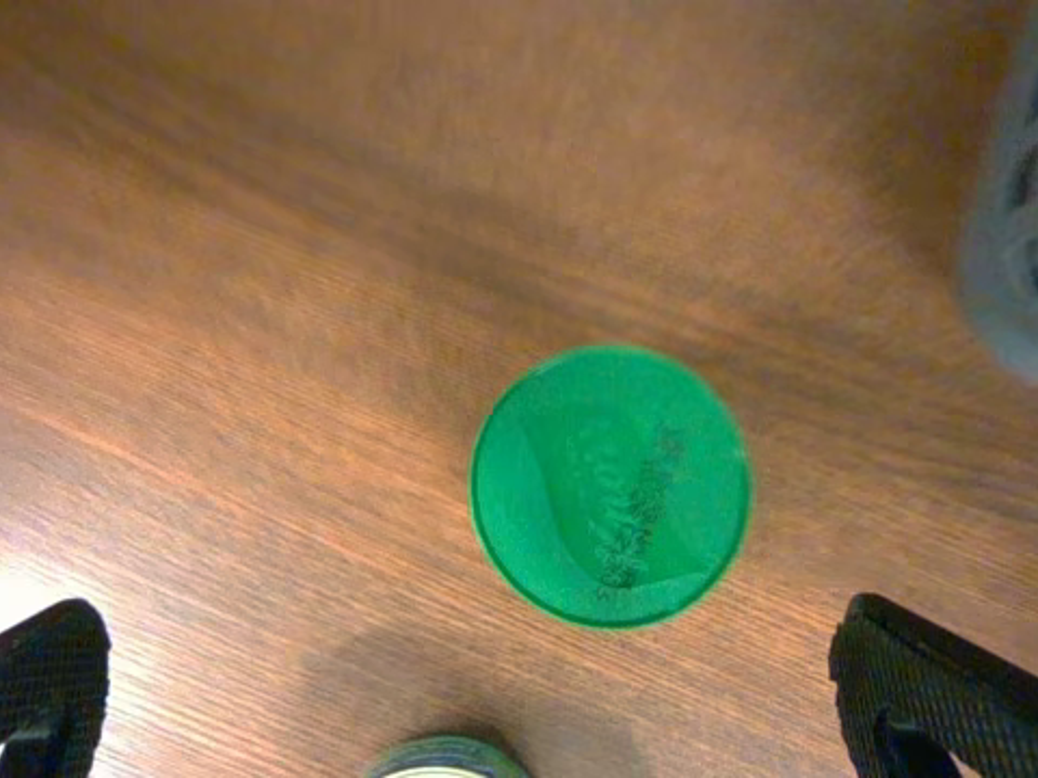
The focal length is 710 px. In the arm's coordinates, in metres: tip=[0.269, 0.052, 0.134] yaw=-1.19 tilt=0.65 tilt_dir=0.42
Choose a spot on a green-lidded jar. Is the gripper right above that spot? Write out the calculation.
Green-lidded jar: pixel (610, 493)
Going straight down, the gripper lands at: (496, 594)
Offset right in the picture: about 0.026 m
Offset up in the picture: about 0.022 m
Picture right, in the arm's axes = (cos(yaw), sin(yaw)) = (cos(-1.19), sin(-1.19)) = (0.372, -0.928)
Picture up, in the arm's axes = (-sin(yaw), cos(yaw)) = (0.928, 0.372)
Move = offset right * picture right + offset up * picture up = 0.026 * (0.372, -0.928) + 0.022 * (0.928, 0.372) = (0.030, -0.016) m
Target = tip + move = (0.269, 0.052) + (0.030, -0.016) = (0.299, 0.036) m
Length of the move = sqrt(0.030^2 + (-0.016)^2) = 0.034 m
Lined up (within 0.02 m)? 0.034 >= 0.02, so no
